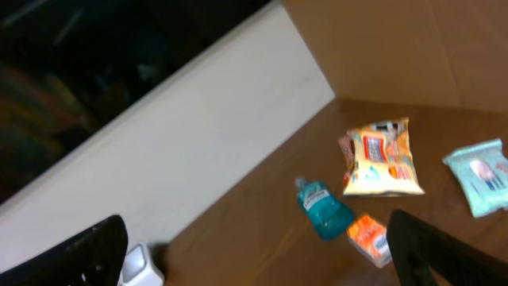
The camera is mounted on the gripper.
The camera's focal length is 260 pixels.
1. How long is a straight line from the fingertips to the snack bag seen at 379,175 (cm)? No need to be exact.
45cm.
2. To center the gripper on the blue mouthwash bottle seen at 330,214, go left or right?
Right.
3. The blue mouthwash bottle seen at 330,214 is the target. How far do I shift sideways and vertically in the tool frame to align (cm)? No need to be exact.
Right: 15cm and down: 26cm.
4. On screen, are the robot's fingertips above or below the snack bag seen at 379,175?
Below.
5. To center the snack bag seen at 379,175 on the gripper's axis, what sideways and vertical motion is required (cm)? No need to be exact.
Right: 24cm and down: 18cm.
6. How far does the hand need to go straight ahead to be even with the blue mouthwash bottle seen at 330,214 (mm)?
321mm.
